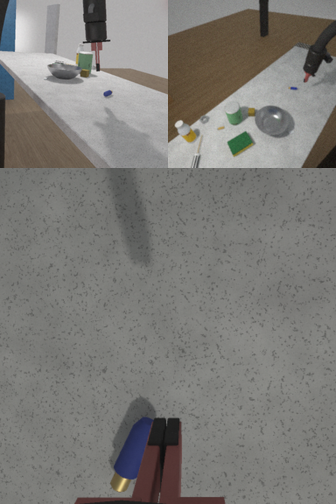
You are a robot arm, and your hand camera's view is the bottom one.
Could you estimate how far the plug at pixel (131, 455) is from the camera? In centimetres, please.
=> roughly 23.5 centimetres
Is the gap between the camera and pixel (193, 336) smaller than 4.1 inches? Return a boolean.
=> false
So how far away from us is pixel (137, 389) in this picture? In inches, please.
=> roughly 9.8 inches
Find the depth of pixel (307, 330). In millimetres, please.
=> roughly 221 millimetres
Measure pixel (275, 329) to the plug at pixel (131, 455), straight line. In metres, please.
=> roughly 0.123 metres
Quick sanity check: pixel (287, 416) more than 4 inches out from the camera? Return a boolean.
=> true
